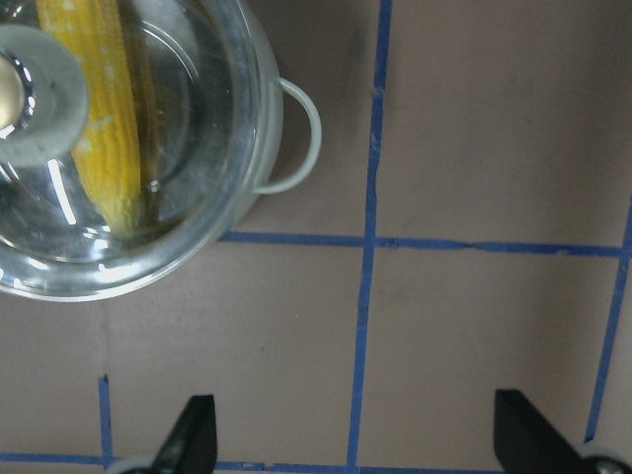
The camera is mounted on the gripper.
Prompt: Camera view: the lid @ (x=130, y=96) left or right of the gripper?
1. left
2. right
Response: 1. left

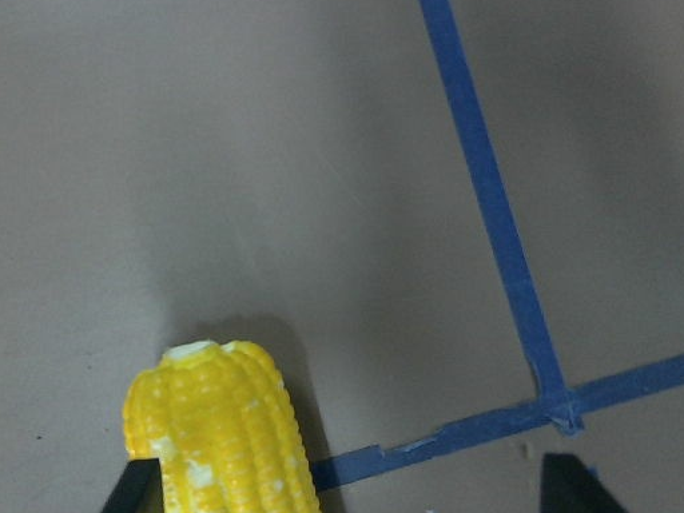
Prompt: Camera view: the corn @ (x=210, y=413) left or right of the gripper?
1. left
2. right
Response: 1. left

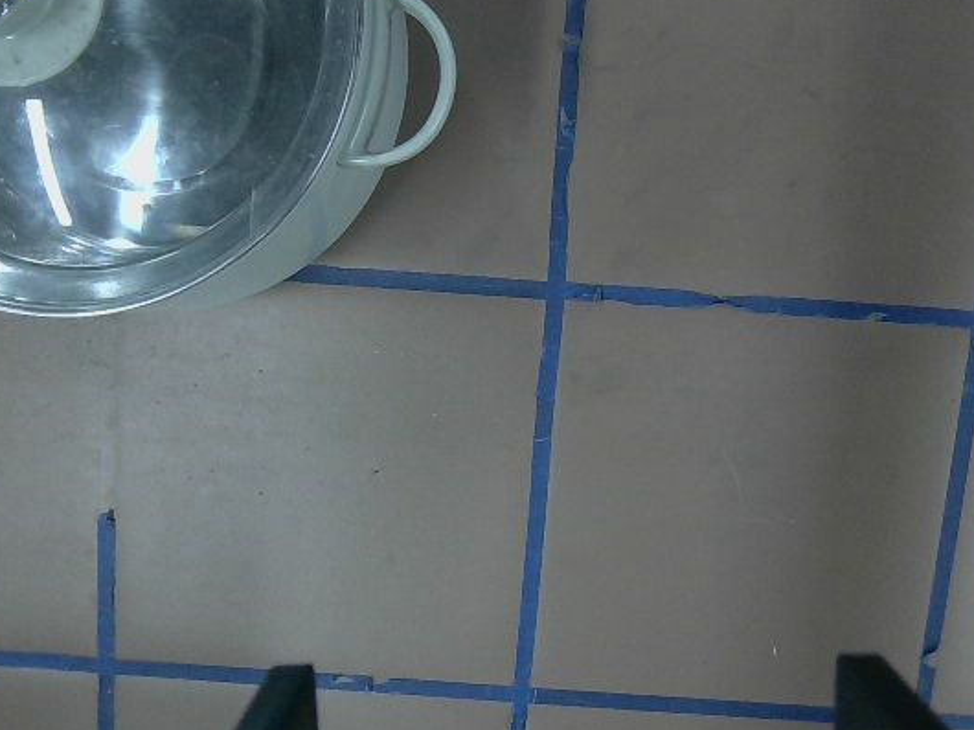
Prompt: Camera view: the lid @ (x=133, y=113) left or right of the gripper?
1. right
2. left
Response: 2. left

